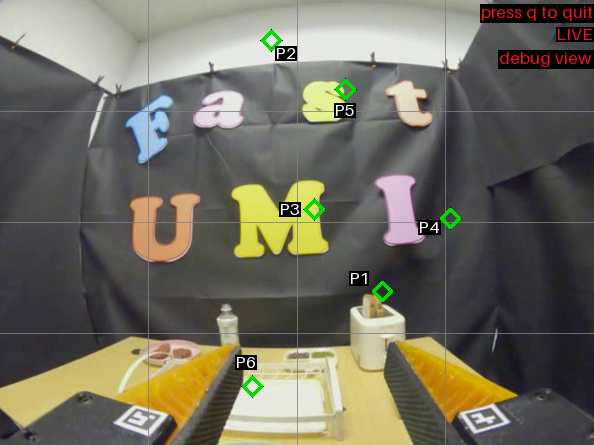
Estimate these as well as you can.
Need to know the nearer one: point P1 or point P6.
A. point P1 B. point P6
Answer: B
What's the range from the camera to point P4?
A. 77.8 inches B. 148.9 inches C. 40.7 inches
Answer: C
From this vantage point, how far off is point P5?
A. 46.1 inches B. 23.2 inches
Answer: A
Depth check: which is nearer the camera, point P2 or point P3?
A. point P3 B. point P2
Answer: A
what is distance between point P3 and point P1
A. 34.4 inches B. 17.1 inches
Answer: B
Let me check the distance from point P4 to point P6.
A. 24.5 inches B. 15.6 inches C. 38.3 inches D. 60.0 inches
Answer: C
